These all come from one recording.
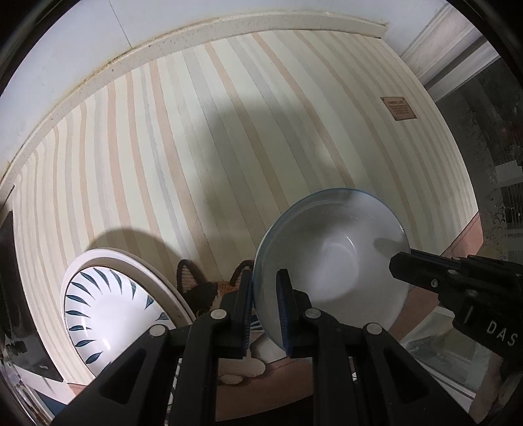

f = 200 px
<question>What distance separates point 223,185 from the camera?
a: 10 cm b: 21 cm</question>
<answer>b</answer>
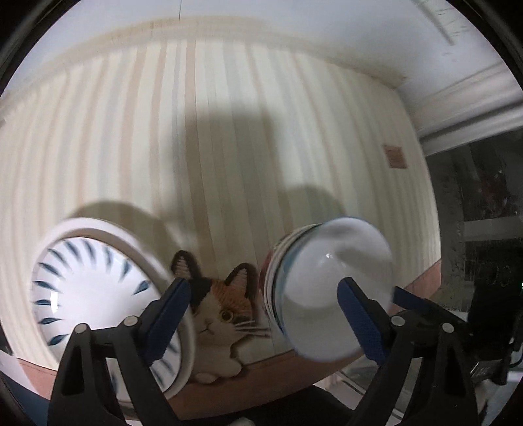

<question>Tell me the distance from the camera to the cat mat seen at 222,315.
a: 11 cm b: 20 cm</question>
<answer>b</answer>
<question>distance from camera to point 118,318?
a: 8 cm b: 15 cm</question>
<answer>b</answer>
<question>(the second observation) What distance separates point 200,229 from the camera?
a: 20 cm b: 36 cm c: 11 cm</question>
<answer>a</answer>
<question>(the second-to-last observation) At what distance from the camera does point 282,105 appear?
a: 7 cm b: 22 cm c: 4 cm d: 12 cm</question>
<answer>b</answer>
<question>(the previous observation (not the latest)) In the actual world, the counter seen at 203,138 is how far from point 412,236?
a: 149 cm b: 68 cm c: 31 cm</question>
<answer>c</answer>
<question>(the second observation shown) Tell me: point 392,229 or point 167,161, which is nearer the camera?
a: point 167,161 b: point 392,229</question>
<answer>a</answer>
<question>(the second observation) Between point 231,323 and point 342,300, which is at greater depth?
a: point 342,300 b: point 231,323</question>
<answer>b</answer>
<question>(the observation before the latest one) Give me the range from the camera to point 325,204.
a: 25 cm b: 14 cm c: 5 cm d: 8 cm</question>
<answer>b</answer>
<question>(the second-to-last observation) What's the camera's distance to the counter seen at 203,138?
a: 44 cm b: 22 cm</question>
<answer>b</answer>
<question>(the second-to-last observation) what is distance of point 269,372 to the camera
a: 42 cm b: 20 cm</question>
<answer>b</answer>
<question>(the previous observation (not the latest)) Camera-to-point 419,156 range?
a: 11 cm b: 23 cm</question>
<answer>b</answer>
